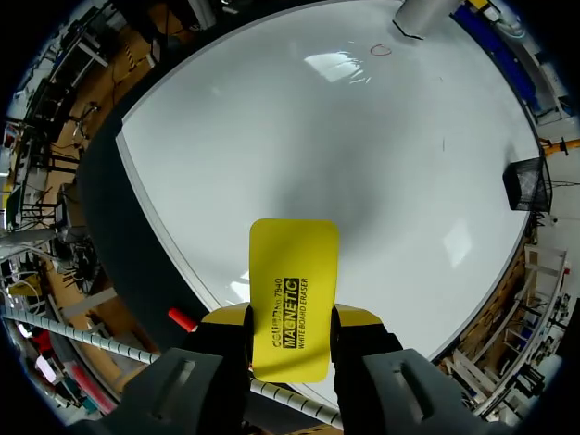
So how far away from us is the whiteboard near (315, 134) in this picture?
Maybe 7.2 inches.
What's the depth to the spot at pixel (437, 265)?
Roughly 7.2 inches.
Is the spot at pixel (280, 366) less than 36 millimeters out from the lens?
no
